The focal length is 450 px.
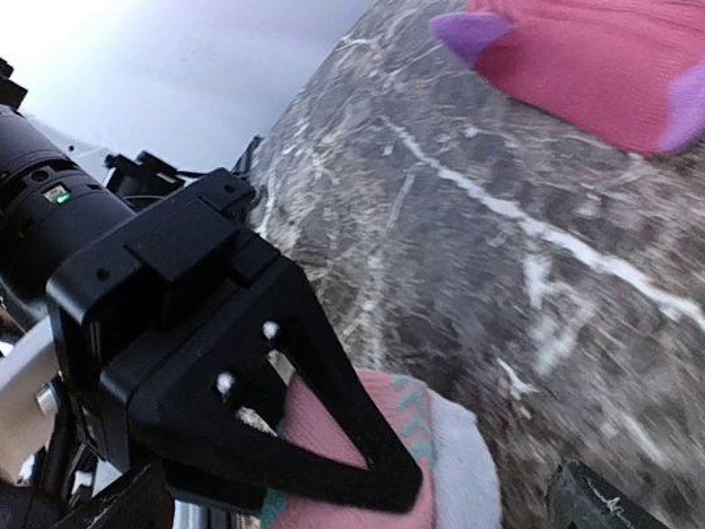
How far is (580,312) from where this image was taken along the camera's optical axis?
0.407ft

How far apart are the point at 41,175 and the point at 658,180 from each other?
0.192 meters

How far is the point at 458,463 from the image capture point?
12.2cm

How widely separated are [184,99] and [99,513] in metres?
0.616

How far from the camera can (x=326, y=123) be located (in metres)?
0.398

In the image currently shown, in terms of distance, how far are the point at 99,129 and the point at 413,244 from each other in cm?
59.1

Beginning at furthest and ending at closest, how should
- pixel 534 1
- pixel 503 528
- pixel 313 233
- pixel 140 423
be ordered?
pixel 313 233
pixel 534 1
pixel 503 528
pixel 140 423

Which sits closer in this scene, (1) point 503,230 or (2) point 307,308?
(2) point 307,308

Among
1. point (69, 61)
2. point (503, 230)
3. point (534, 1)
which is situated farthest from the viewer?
point (69, 61)

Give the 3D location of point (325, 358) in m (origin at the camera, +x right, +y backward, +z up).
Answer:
(-0.007, -0.117, -0.025)

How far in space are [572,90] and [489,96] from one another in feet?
0.195

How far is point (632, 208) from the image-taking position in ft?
0.398

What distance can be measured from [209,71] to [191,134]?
104 mm

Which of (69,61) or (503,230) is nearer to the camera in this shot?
(503,230)

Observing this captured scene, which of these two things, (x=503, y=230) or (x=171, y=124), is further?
(x=171, y=124)

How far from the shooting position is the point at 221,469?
9.3cm

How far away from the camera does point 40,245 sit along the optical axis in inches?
4.08

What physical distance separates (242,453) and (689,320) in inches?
4.53

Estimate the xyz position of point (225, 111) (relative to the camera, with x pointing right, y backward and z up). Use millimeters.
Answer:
(-182, -603, 219)

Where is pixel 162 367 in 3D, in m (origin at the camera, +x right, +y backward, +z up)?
(-0.042, -0.092, -0.023)

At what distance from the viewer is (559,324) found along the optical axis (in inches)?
5.09

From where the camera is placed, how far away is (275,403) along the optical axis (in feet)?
0.422

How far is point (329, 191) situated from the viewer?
1.051 feet
